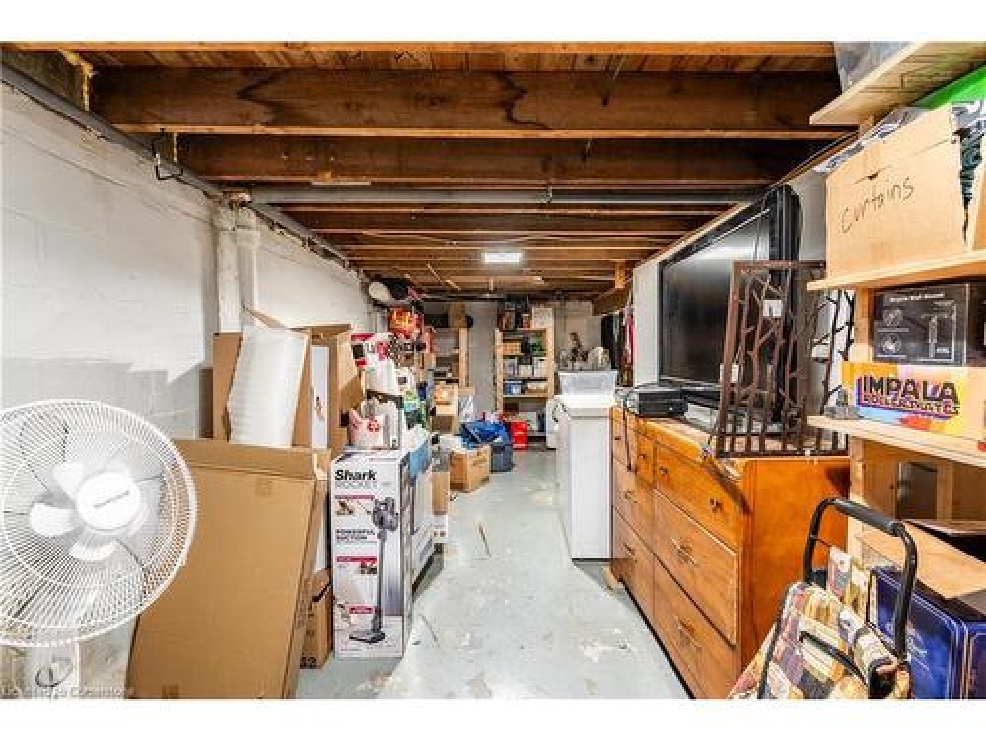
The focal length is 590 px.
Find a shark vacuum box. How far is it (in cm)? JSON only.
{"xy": [371, 553], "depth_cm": 214.7}
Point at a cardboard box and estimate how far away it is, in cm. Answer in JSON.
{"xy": [237, 579], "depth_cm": 169.1}
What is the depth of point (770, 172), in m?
2.10
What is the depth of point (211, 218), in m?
2.25
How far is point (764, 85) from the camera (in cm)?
167.6
